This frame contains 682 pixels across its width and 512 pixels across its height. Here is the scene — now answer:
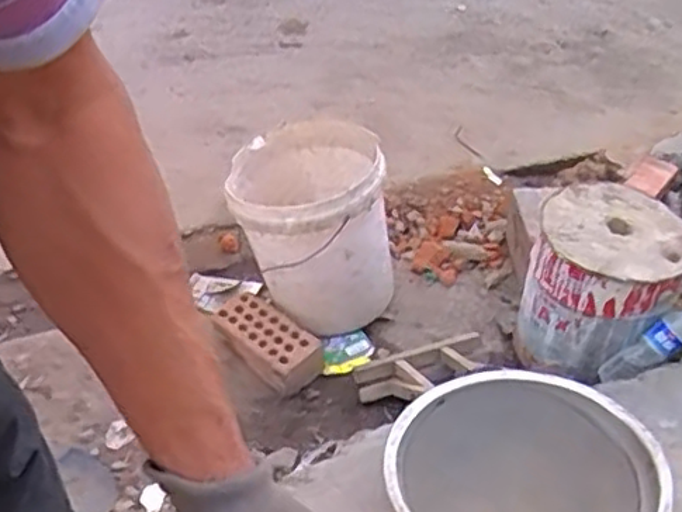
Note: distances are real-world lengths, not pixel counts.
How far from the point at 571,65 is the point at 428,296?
3.152 ft

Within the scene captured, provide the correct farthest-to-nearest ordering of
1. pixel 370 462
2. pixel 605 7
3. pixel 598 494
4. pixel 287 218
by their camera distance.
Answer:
1. pixel 605 7
2. pixel 287 218
3. pixel 370 462
4. pixel 598 494

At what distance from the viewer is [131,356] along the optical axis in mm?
439

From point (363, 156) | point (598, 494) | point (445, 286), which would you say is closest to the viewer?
point (598, 494)

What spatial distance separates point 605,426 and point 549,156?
1095 millimetres

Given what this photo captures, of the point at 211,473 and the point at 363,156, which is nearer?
the point at 211,473

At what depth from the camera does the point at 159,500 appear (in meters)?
1.384

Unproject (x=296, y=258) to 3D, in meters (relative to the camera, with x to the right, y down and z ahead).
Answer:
(-0.085, 0.004, 1.499)

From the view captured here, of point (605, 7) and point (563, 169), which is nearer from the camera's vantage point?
point (563, 169)

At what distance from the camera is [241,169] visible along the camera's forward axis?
5.208 feet

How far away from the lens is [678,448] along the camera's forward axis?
1163 mm

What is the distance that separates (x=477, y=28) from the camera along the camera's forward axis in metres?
2.493

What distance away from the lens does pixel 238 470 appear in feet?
1.462

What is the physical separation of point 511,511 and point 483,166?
1.154 m

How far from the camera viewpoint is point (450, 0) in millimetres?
2501

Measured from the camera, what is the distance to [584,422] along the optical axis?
3.719 feet

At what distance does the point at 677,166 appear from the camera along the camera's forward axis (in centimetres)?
182.6

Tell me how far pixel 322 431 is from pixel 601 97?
129.6 cm

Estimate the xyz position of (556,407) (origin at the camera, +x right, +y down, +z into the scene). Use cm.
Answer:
(32.2, 22.6, 116.3)

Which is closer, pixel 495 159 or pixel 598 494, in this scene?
pixel 598 494

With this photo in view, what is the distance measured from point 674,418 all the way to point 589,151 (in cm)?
99.2

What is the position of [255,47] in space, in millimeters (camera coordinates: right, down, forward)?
(-269, -658, 2493)

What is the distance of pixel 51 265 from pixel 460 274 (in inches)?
55.18
